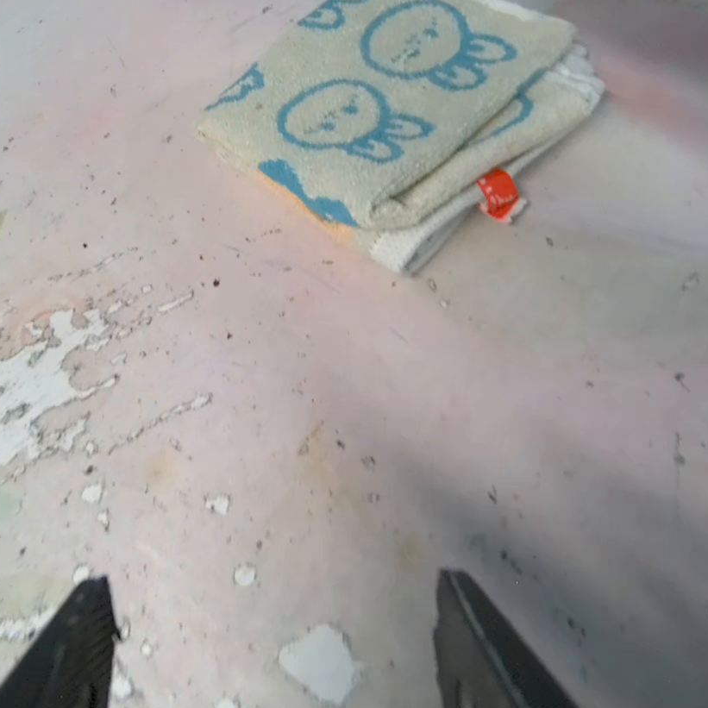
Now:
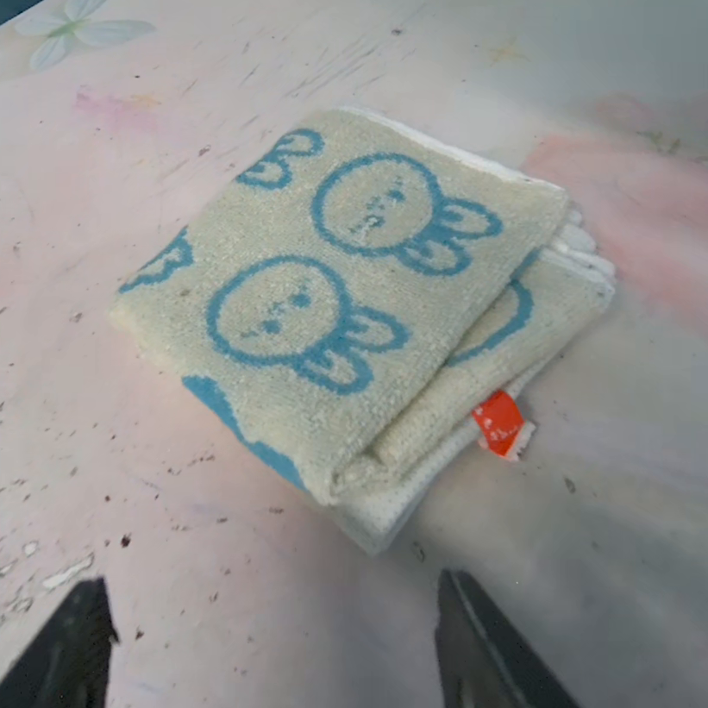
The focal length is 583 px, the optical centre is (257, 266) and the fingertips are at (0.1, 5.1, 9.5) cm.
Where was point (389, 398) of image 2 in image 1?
[415, 164]
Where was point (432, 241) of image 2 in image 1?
[457, 66]
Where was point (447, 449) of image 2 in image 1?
[457, 204]
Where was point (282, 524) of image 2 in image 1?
[331, 270]
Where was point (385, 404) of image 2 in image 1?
[412, 167]
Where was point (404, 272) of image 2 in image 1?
[433, 89]
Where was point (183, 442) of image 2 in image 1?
[256, 221]
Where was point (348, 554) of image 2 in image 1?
[380, 285]
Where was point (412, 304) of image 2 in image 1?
[438, 109]
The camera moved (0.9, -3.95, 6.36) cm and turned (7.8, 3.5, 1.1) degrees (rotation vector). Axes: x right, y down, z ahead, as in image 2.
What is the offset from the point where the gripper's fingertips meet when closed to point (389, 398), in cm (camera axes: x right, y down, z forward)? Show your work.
In image 1: (415, 164)
Lens distortion: small, but non-square pixels can throw off triangulation
Estimated depth ≈ 16.2 cm
Right of the camera ≈ 3.7 cm
Down from the camera ≈ 3.4 cm
Offset = (right, down, depth) - fingertips = (3.7, 3.4, 16.2) - (0.1, 5.1, 9.5) = (3.6, -1.7, 6.7) cm
Between the fingers? no
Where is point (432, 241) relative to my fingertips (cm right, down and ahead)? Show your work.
In image 1: (457, 66)
Lens distortion: small, but non-square pixels can throw off triangulation
Estimated depth ≈ 20.7 cm
Right of the camera = (x - centre x) * depth / focal length = (432 - 257) * 20.7 / 583 = 6.2 cm
Down from the camera = (y - centre y) * depth / focal length = (241 - 266) * 20.7 / 583 = -0.9 cm
Offset = (right, down, depth) - fingertips = (6.2, -0.9, 20.7) - (0.1, 5.1, 9.5) = (6.1, -6.0, 11.2) cm
Between the fingers? no
